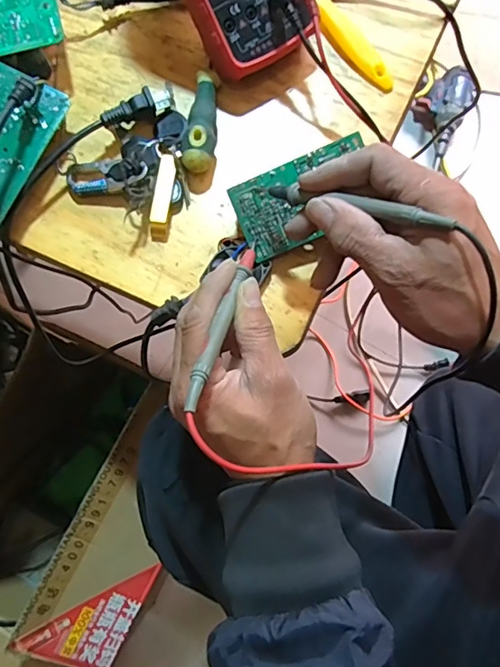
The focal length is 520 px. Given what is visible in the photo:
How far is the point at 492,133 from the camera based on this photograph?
101.4 centimetres

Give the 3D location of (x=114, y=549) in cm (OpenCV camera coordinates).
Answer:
(-14.9, 23.8, 57.0)

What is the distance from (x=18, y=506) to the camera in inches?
27.29

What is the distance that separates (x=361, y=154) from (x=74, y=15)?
299mm

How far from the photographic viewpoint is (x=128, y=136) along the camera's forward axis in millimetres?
402

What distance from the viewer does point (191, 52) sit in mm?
422

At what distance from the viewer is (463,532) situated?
0.455m

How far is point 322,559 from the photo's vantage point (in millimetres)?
297

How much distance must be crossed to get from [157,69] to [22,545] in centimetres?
63.3

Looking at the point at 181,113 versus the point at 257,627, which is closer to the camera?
the point at 257,627

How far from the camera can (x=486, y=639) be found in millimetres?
389

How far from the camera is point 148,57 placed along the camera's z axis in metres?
0.421

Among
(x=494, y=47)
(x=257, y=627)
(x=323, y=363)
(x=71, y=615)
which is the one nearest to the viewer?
(x=257, y=627)

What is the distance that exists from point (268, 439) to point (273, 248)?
14.1 centimetres

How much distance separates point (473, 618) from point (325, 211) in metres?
0.335

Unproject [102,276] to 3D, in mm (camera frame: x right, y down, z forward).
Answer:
(-110, -42, 385)

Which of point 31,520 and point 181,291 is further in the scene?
point 31,520

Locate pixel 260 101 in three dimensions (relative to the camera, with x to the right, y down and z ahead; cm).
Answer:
(0.9, -18.6, 41.4)

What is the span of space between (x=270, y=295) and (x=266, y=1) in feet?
0.697

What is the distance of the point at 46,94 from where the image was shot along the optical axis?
38.2cm

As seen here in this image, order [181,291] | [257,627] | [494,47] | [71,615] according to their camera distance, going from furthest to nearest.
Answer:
[494,47], [71,615], [181,291], [257,627]

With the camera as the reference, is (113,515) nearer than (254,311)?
No

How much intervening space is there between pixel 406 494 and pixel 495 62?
2.879 ft
